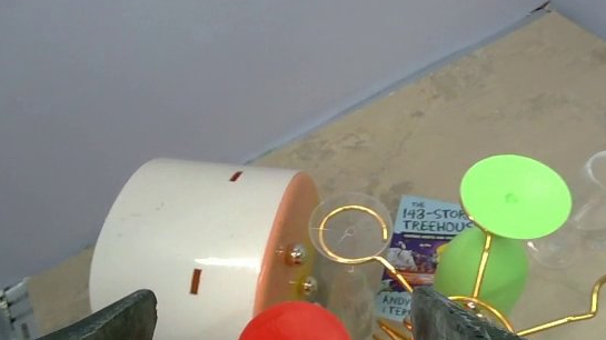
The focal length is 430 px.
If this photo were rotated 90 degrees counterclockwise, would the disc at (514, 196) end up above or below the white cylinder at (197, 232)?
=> above
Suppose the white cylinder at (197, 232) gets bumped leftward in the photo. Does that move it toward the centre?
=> no
